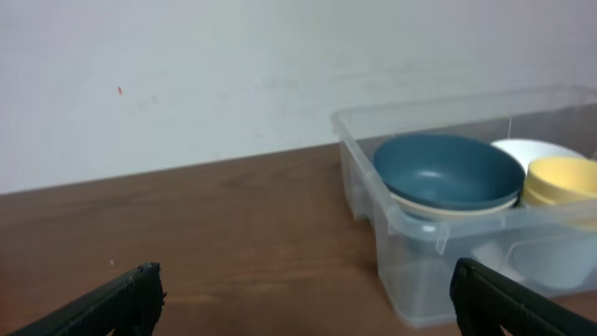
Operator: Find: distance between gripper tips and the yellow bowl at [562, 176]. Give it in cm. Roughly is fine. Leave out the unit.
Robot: 31
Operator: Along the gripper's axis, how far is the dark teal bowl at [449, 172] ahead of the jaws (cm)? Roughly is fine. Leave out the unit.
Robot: 30
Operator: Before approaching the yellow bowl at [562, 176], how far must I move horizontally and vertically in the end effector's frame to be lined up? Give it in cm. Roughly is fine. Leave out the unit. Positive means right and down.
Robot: 24, 6
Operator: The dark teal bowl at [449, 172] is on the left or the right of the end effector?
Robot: right
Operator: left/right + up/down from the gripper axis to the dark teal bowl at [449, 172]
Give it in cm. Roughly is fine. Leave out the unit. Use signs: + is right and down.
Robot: 21, 12
